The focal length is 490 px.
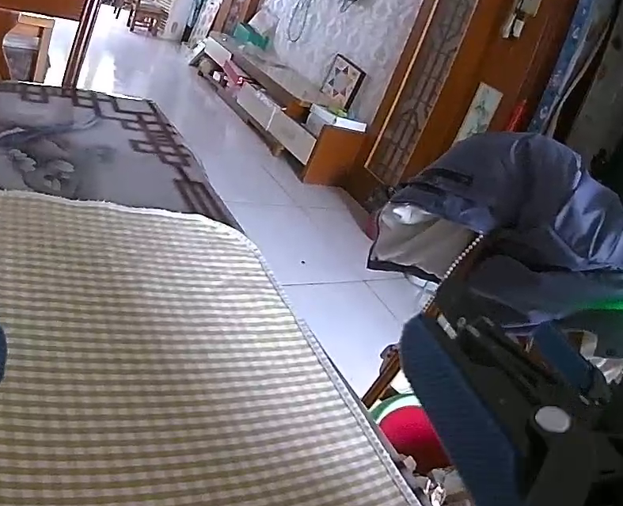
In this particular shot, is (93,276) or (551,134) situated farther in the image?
(551,134)

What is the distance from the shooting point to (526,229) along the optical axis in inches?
27.16

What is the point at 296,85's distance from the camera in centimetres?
316.8

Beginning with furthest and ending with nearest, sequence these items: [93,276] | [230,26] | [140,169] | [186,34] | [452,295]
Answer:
[186,34] → [230,26] → [140,169] → [93,276] → [452,295]

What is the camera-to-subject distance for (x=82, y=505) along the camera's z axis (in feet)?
0.768

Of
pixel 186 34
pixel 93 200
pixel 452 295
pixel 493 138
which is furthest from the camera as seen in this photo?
pixel 186 34

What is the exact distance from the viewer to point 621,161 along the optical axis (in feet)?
10.079

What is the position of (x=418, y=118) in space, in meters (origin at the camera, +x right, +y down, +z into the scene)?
(0.616, -0.724, 2.613)

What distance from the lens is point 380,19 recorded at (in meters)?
2.838

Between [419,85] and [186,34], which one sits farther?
[186,34]

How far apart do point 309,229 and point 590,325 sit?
1.829 m

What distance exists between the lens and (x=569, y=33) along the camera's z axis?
2053mm

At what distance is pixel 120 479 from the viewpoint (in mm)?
261

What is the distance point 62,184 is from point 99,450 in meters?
0.329

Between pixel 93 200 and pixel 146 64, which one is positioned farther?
pixel 146 64

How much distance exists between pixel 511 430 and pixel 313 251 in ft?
7.021

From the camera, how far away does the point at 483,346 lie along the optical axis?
19.1 cm

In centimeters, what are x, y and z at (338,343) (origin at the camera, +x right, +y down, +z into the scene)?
(10.4, 32.7, 175.7)

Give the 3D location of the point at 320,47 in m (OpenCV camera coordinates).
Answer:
(0.101, -1.450, 3.282)

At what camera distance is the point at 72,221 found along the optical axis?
0.438 meters

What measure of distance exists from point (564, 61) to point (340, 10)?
1.657m

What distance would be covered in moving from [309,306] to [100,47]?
118.62 inches

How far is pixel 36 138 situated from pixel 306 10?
3320 mm
